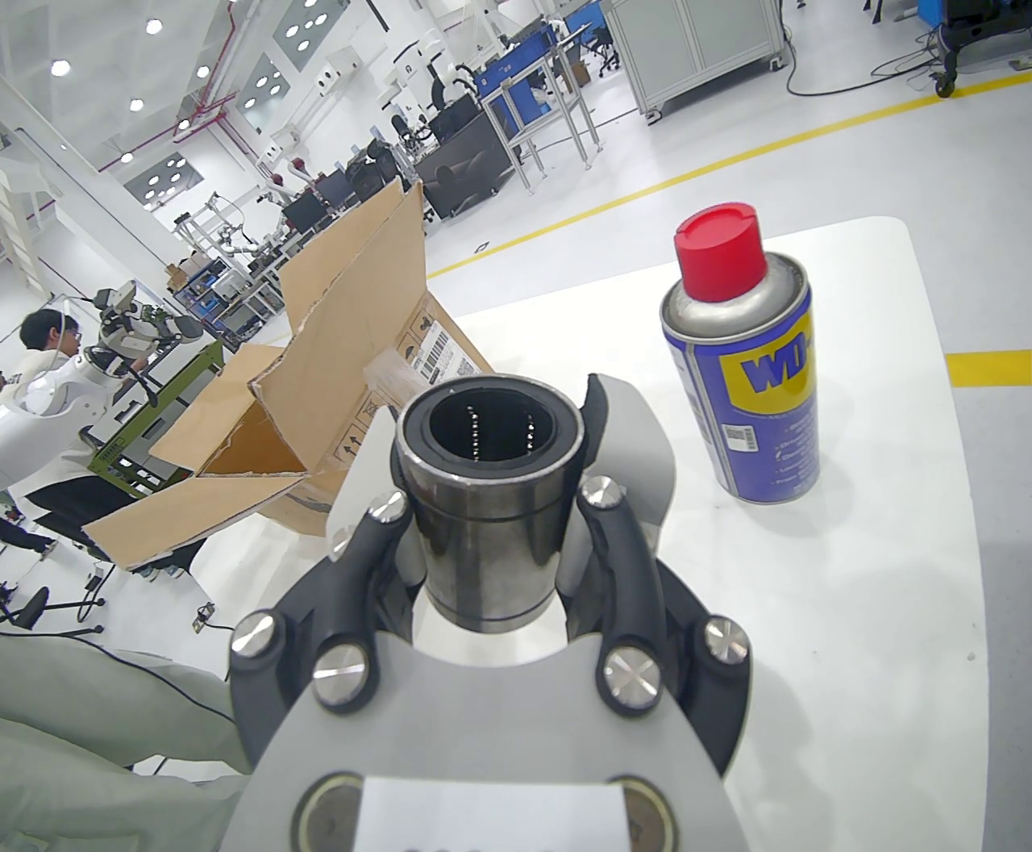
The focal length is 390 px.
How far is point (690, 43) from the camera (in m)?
2.382
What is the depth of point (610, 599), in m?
0.067
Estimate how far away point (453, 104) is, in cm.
376.4
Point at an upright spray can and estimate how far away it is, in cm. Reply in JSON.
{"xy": [746, 380], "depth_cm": 17.7}
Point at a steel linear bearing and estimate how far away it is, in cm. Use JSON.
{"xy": [488, 515], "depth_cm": 9.1}
